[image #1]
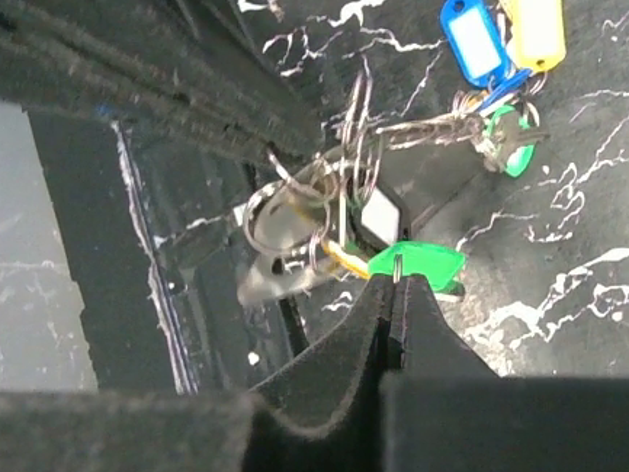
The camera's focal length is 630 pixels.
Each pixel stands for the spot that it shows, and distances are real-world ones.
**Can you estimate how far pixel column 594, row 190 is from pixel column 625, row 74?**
approx 0.053 meters

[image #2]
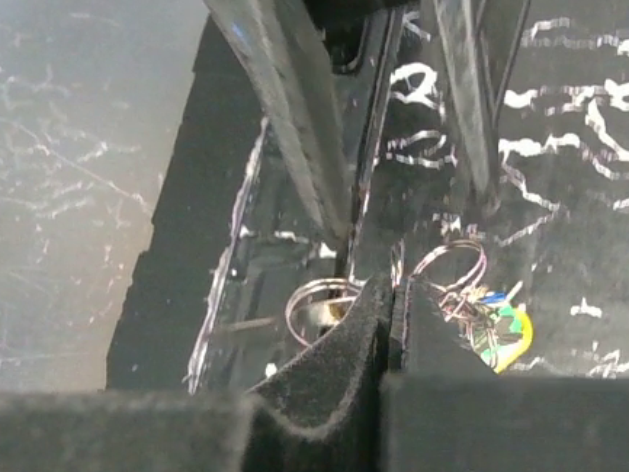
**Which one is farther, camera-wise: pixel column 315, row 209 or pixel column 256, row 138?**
Looks like pixel column 256, row 138.

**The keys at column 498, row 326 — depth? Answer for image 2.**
0.329 meters or so.

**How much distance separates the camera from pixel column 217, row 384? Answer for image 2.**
I'd say 0.362 meters.

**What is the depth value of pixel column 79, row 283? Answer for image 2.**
Somewhere near 0.402 meters.

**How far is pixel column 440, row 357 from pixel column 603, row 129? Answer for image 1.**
Somewhere around 0.213 meters.

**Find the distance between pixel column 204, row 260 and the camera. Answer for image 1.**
It's about 0.349 meters away.

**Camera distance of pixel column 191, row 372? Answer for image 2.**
It's about 0.365 meters away.

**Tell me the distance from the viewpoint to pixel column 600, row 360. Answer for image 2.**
Maybe 0.310 meters.

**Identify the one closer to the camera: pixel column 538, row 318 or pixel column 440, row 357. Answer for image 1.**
That would be pixel column 440, row 357.

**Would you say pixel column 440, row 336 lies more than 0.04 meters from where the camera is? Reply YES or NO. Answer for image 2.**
YES

